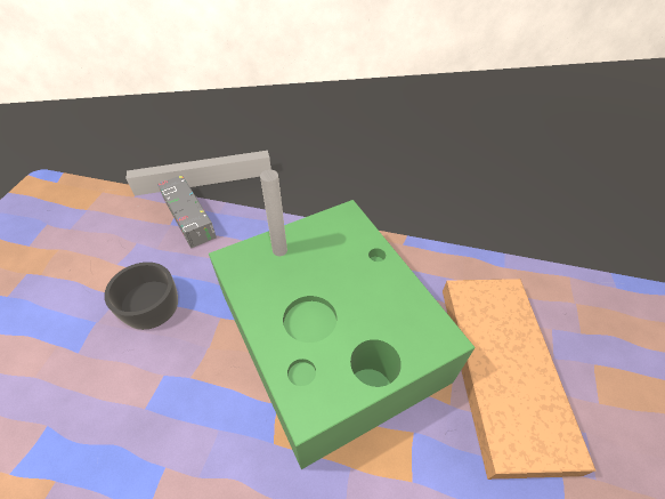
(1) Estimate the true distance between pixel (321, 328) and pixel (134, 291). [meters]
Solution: 0.167 metres
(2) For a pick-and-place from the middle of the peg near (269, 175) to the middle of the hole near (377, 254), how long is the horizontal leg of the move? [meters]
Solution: 0.069 metres
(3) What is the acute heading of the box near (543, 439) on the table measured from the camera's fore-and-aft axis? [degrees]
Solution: 2°
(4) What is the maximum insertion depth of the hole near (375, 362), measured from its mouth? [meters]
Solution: 0.043 metres
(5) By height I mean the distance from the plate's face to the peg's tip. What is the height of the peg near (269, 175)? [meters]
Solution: 0.067 metres
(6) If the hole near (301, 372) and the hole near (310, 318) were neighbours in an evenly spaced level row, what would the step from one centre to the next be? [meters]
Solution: 0.036 metres
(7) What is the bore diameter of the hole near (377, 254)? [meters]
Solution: 0.012 metres
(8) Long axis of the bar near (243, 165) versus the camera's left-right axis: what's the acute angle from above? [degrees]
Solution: 14°
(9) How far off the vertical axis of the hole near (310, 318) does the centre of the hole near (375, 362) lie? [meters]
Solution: 0.049 metres
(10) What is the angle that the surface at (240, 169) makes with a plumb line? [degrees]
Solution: 0°
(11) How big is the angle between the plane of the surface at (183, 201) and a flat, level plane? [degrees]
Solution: 0°
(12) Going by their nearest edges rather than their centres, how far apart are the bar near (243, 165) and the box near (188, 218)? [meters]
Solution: 0.006 metres
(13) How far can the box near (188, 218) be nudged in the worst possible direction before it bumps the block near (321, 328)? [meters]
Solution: 0.062 metres
